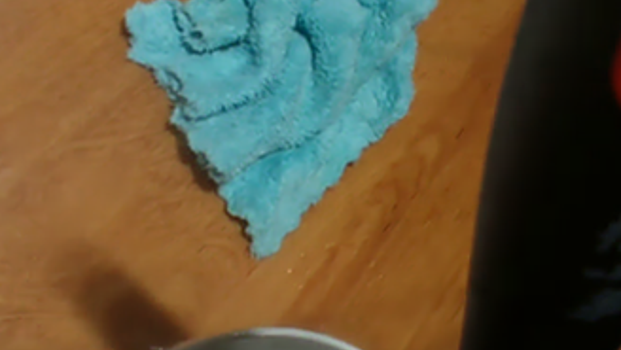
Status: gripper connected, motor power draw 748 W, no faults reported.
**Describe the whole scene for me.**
A crumpled, fluffy cloth lies on a brown wooden surface. A dark, black area fills the right side, with a bit of red at its edge. The curved rim of something pale or metallic shows at the bottom, and a shadow falls on the wood at the lower left.

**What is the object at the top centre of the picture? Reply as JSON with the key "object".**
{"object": "blue cloth"}

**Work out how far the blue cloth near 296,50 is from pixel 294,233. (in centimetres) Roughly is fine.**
9 cm

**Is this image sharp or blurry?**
The image is fairly soft and blurry, with little fine detail.

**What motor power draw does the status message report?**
748 W

